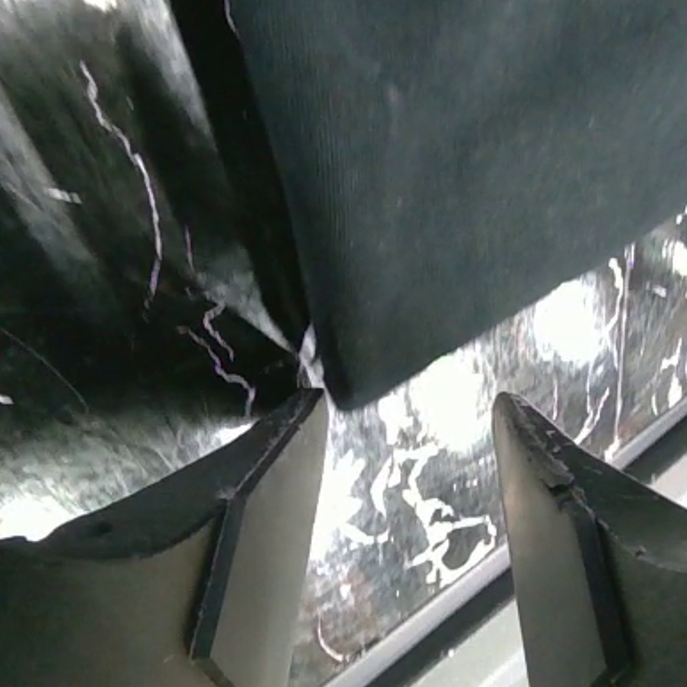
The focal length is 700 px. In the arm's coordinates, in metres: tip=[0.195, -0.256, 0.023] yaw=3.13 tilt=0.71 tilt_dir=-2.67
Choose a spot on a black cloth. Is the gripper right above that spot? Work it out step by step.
Black cloth: at (504, 77)
Spot straight below the gripper: (375, 387)
Offset right in the picture: about 0.027 m
Offset up in the picture: about 0.065 m
Picture right, in the arm's axes = (cos(yaw), sin(yaw)) = (cos(3.13), sin(3.13)) = (-1.000, 0.012)
Picture up, in the arm's axes = (-sin(yaw), cos(yaw)) = (-0.012, -1.000)
Move = offset right * picture right + offset up * picture up = 0.027 * (-1.000, 0.012) + 0.065 * (-0.012, -1.000) = (-0.028, -0.065) m
Target = tip + move = (0.195, -0.256) + (-0.028, -0.065) = (0.167, -0.321) m
Distance to move = sqrt((-0.028)^2 + (-0.065)^2) = 0.071 m
Lined up (within 0.02 m)? 0.071 >= 0.02, so no
